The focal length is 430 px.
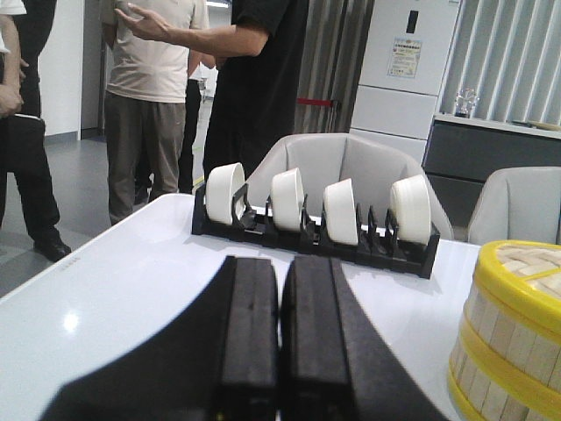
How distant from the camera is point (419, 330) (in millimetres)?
539

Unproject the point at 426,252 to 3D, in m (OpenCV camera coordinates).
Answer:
(0.231, 0.097, 0.686)

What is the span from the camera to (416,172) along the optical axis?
3.326 feet

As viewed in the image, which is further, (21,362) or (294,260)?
(21,362)

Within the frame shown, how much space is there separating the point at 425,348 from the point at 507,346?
0.506 feet

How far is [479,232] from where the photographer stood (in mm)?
962

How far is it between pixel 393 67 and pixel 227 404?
3.19m

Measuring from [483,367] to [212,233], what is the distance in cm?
46.1

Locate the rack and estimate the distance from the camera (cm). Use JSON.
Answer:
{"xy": [316, 231], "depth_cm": 77.9}

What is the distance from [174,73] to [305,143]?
4.197 ft

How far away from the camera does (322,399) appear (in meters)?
0.07

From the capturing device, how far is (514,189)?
1036 mm

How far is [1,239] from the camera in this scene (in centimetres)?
235.6

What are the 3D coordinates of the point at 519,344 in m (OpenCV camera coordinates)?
(0.191, 0.123, 0.348)

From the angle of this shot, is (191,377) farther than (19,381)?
No

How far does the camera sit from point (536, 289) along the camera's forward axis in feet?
1.14

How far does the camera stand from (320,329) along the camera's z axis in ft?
0.28

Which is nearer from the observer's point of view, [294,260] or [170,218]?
[294,260]
